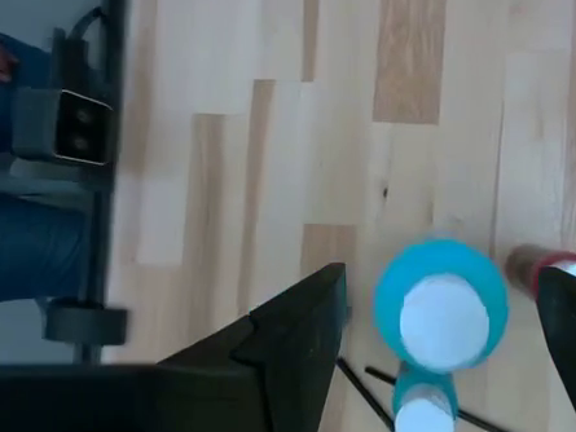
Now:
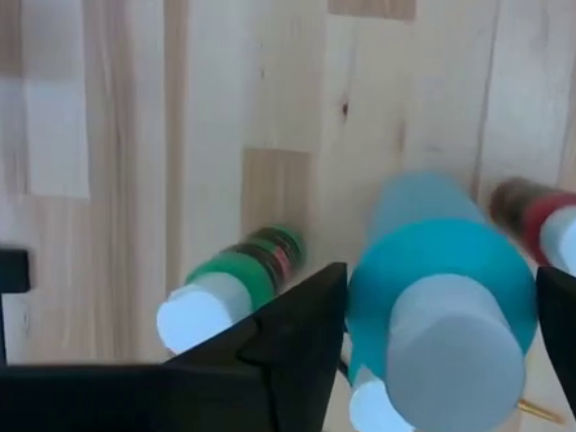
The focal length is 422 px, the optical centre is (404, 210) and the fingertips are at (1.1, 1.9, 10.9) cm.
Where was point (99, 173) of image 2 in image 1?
[190, 246]
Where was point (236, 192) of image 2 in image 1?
[296, 259]
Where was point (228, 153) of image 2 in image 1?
[291, 229]
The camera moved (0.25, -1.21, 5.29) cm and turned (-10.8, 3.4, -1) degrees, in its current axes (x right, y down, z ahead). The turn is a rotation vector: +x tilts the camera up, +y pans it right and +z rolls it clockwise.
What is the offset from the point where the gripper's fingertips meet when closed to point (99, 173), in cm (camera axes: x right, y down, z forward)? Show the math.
In image 1: (190, 246)
Lens distortion: small
With the camera's turn undone = (190, 246) rotated by (10.8, -3.4, 1) degrees = (157, 162)
Disparity in x = 157 − 99 = 58 px
Pixels from centre = 157 − 404 = -247 px
Depth = (focal length × move right − pixels from centre × move ahead) ÷ disparity = (422 × 0.25 − (-247) × 5.29) ÷ 58 = (105.5 − (-1306.63)) ÷ 58 = 1412.13 ÷ 58 = 24.3 cm
Right of the camera ≈ -17.9 cm
Down from the camera ≈ -2.1 cm
Offset = (right, down, depth) − fingertips = (-17.9, -2.1, 24.3) − (1.1, 1.9, 10.9) = (-19.0, -4.0, 13.4) cm
If I closed now, would that point be between the fingertips? no
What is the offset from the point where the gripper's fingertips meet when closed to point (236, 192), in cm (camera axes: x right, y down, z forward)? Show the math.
In image 1: (296, 259)
Lens distortion: small
With the camera's turn undone = (296, 259) rotated by (10.8, -3.4, 1) degrees = (269, 177)
Disparity in x = 269 − 236 = 33 px
Pixels from centre = 269 − 404 = -135 px
Depth = (focal length × move right − pixels from centre × move ahead) ÷ disparity = (422 × 0.25 − (-135) × 5.29) ÷ 33 = (105.5 − (-714.15)) ÷ 33 = 819.65 ÷ 33 = 24.8 cm
Right of the camera = (x − centre x) × depth ÷ focal length = (236 − 404) × 24.8 ÷ 422 = -9.9 cm
Down from the camera = (y − centre y) × depth ÷ focal length = (192 − 210) × 24.8 ÷ 422 = -1.1 cm
Offset = (right, down, depth) − fingertips = (-9.9, -1.1, 24.8) − (1.1, 1.9, 10.9) = (-11.0, -3.0, 13.9) cm
If I closed now, would that point be between the fingertips? no
